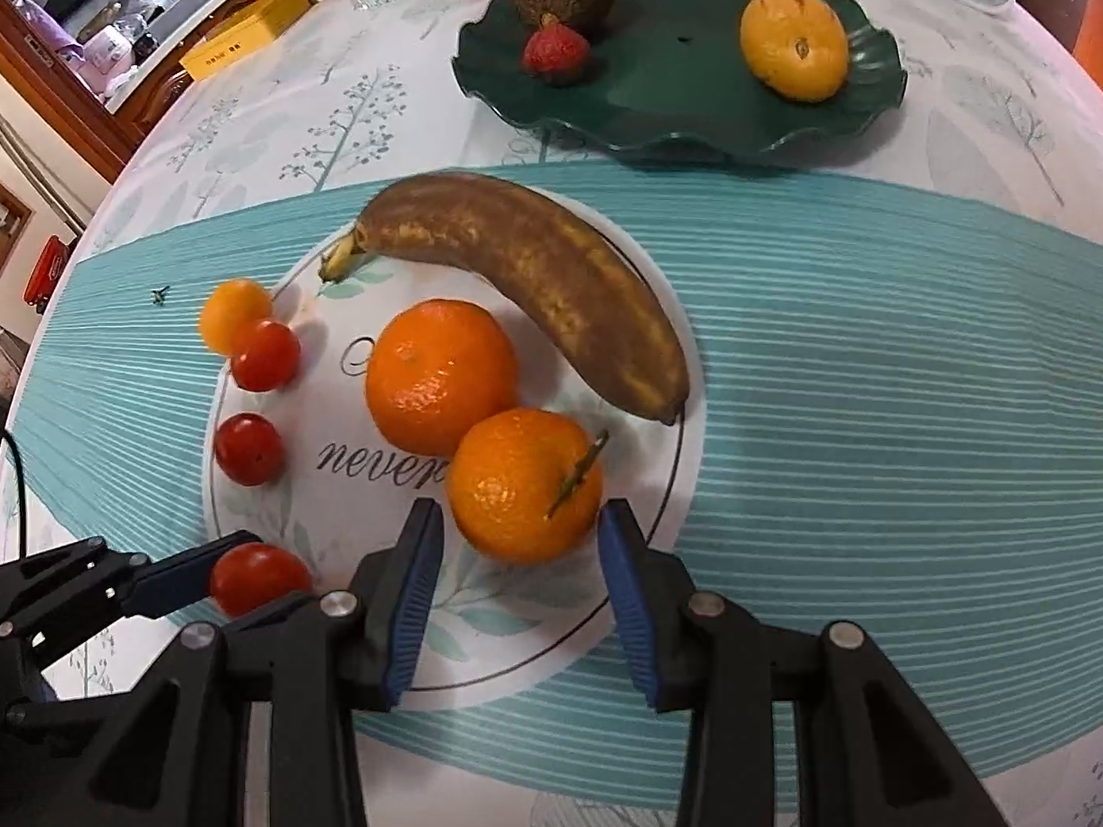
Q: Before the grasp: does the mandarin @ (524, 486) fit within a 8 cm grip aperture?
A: Yes
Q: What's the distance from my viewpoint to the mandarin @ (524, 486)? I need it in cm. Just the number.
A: 10.8
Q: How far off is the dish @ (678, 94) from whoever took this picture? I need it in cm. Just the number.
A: 18.6
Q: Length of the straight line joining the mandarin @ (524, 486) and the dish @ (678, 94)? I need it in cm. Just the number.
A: 18.9
